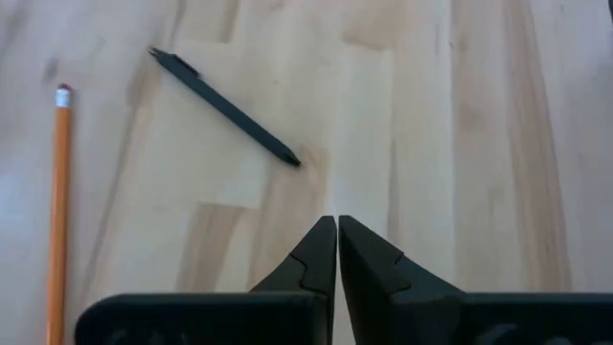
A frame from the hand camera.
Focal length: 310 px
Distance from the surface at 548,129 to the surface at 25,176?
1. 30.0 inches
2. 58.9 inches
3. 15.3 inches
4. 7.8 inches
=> 3
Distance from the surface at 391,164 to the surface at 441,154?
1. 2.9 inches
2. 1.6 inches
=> 2
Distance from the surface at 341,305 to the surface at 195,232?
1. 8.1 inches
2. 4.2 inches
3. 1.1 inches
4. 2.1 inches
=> 2
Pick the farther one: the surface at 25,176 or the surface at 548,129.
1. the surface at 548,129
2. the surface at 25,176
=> 1
